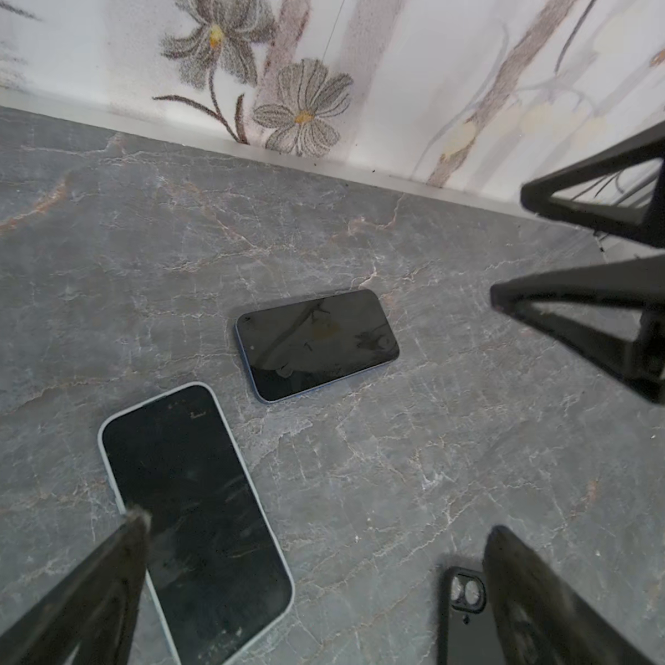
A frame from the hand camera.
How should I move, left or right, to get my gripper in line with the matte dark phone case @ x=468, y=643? For the matte dark phone case @ x=468, y=643, it's right.
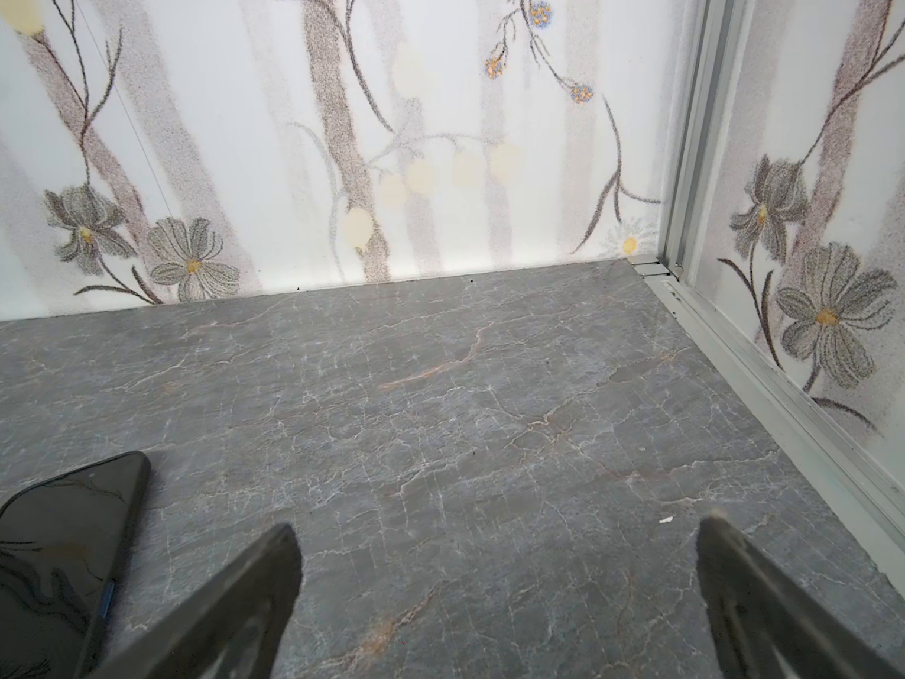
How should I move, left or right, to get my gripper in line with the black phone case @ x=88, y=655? For the black phone case @ x=88, y=655, it's left.
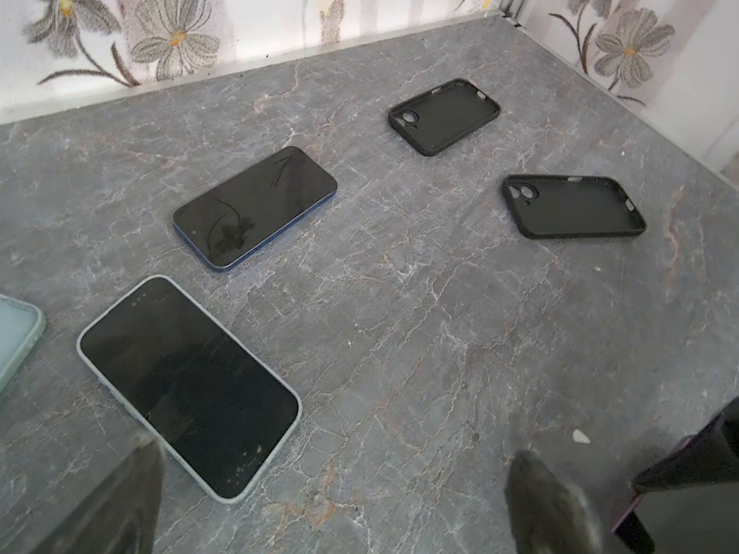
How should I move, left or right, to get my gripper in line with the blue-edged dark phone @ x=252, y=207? For the blue-edged dark phone @ x=252, y=207, it's left.
